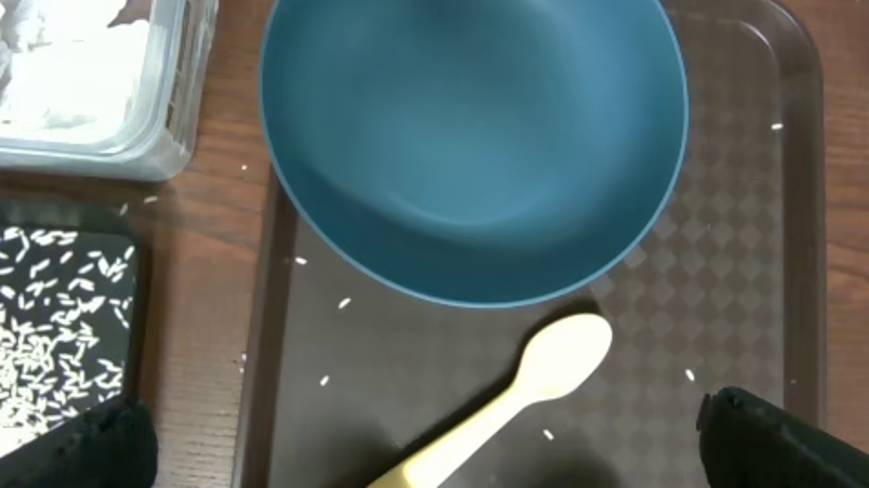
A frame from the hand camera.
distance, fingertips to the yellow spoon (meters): 0.22
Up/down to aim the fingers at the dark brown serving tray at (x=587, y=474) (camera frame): down
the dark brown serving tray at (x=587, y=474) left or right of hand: right
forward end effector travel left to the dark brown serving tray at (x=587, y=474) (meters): 0.14
